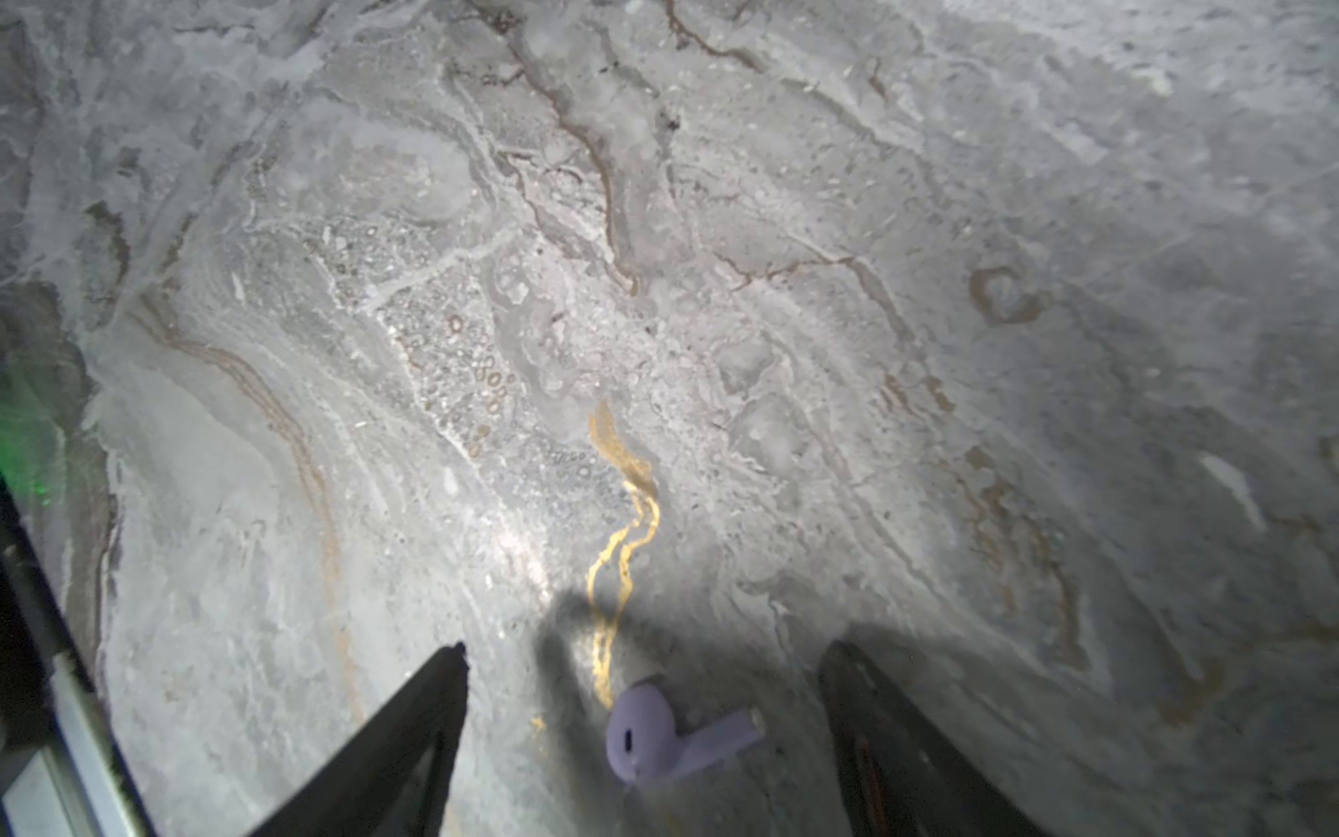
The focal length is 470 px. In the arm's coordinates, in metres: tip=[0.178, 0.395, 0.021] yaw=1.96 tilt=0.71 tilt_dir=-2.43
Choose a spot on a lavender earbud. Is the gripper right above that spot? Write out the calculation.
Lavender earbud: pixel (648, 751)
Going straight down, the gripper lands at: (655, 652)
Gap right in the picture ≈ -0.001 m
Gap up in the picture ≈ -0.018 m
Picture right, in the arm's axes = (cos(yaw), sin(yaw)) = (cos(1.96), sin(1.96)) = (-0.379, 0.925)
Picture up, in the arm's axes = (-sin(yaw), cos(yaw)) = (-0.925, -0.379)
Move = gap right × picture right + gap up × picture up = -0.001 × (-0.379, 0.925) + (-0.018) × (-0.925, -0.379) = (0.017, 0.006) m
Target = tip + move = (0.178, 0.395) + (0.017, 0.006) = (0.195, 0.401) m
Distance to move = √(0.017² + 0.006²) = 0.018 m
Lined up (within 0.02 m)? 0.018 < 0.02, so yes
